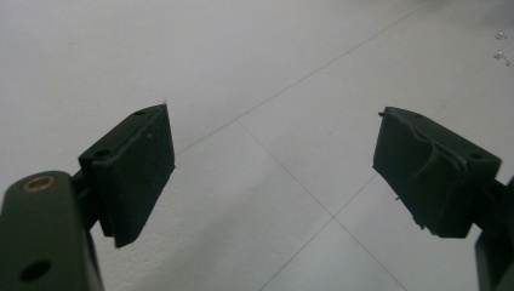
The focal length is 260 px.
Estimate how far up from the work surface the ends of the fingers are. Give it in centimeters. 6.0 centimeters
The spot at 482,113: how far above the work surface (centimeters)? 0.0 centimeters
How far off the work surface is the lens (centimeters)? 14.7 centimeters
